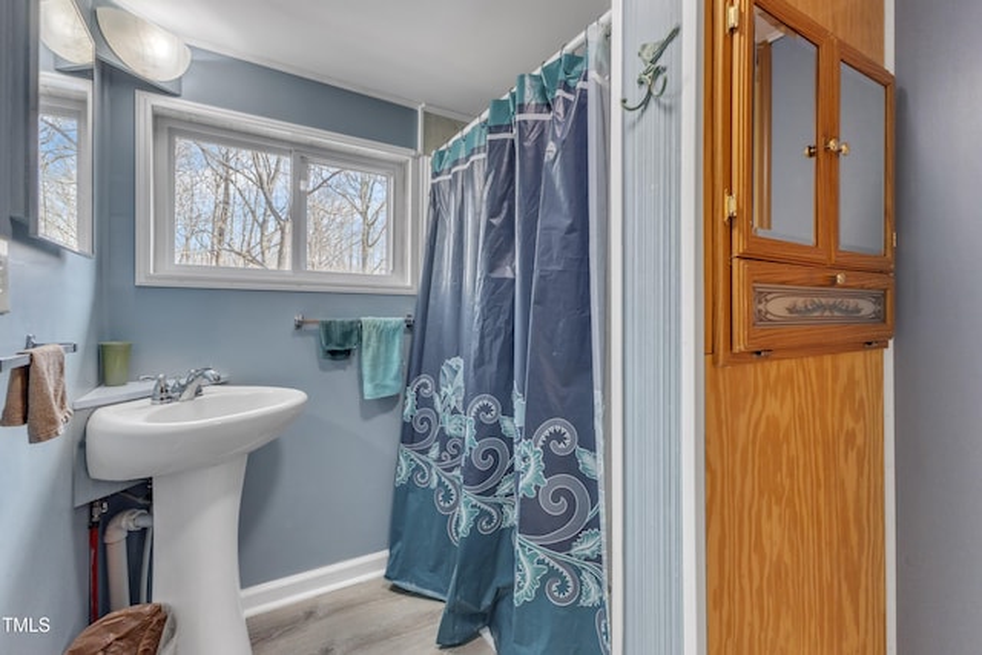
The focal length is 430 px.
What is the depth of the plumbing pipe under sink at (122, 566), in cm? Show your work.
Edges: (129, 509), (125, 608)
Physical size ≈ 31.7 cm
Size in pixels = √((129 - 125)² + (608 - 509)²) = 99 px
Depth = focal length × physical size / size in pixels = 430 × 31.7 / 99 = 137.7 cm
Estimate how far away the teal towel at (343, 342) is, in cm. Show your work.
Edges: (319, 339), (361, 339)
Physical size ≈ 18.0 cm
Size in pixels = 361 - 319 = 42 px
Depth = focal length × physical size / size in pixels = 430 × 18.0 / 42 = 184.3 cm
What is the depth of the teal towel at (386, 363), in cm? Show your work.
Edges: (384, 317), (380, 399)
Physical size ≈ 37.0 cm
Size in pixels = √((384 - 380)² + (399 - 317)²) = 82 px
Depth = focal length × physical size / size in pixels = 430 × 37.0 / 82 = 194.0 cm
